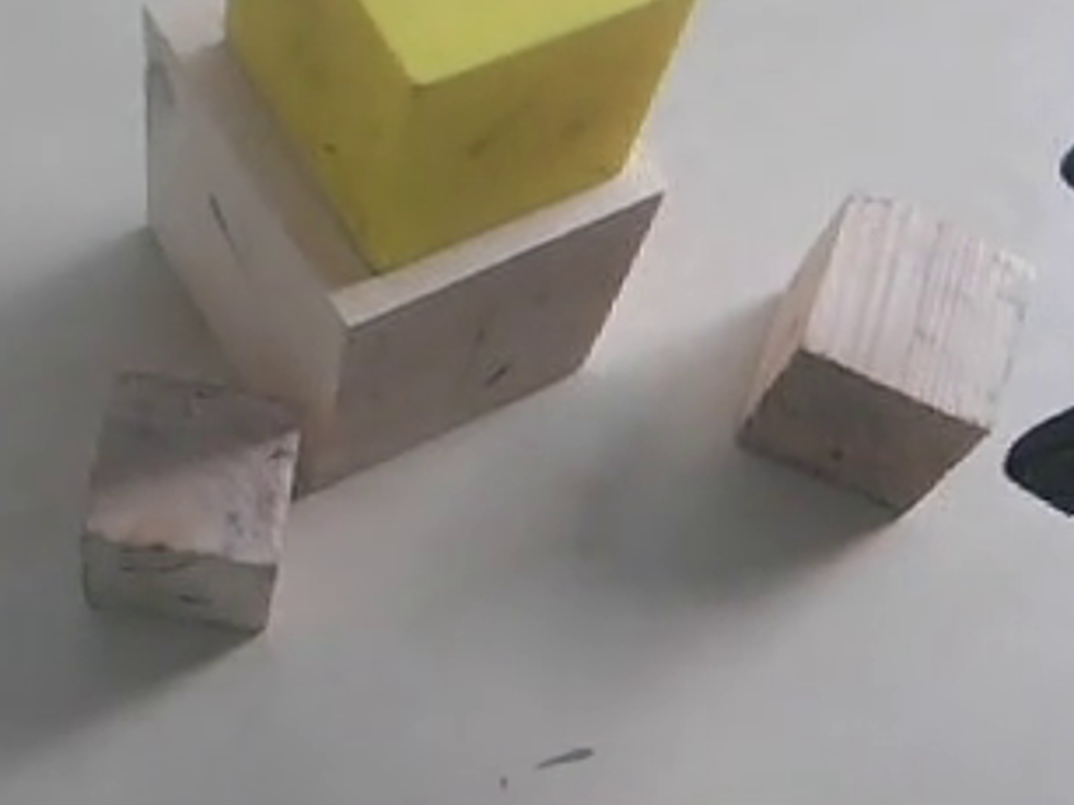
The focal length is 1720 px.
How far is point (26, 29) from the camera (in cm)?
42.8
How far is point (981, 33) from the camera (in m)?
0.504
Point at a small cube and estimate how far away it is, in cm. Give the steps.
Pixel: (883, 372)
Opposite edges: (836, 479), (947, 222)
Size in the image = sqrt((947 - 836)^2 + (479 - 222)^2) = 280 px
Physical size ≈ 6.7 cm
Depth = focal length * physical size / size in the image = 1720 * 6.7 / 280 = 41.2 cm
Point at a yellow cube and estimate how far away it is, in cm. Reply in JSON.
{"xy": [456, 19], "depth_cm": 28.9}
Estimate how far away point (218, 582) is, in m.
0.360
